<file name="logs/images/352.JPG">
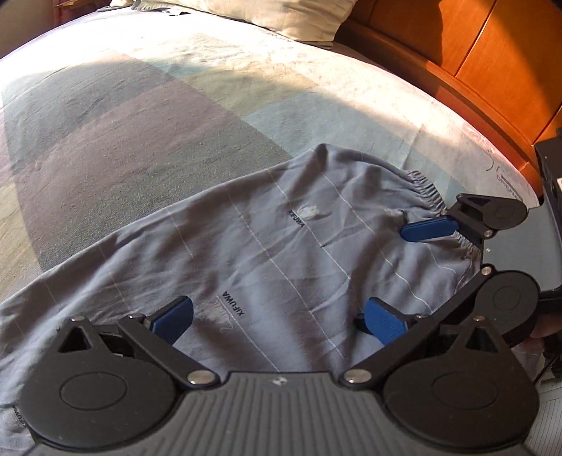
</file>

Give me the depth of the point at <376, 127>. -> 33.7 centimeters
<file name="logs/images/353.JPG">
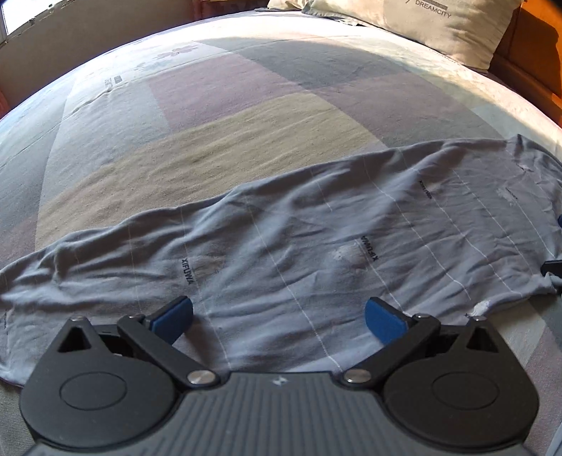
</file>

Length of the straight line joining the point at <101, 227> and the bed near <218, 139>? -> 13.7 centimeters
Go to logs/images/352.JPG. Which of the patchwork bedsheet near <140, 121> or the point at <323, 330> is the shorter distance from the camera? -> the point at <323, 330>
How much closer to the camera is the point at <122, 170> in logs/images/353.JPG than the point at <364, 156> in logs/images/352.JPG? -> 3.6 centimeters
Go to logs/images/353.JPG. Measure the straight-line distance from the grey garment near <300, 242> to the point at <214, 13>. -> 202.7 centimeters
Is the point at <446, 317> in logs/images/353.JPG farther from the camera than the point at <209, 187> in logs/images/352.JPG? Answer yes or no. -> no
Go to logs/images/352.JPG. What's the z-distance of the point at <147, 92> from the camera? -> 27.1 centimeters
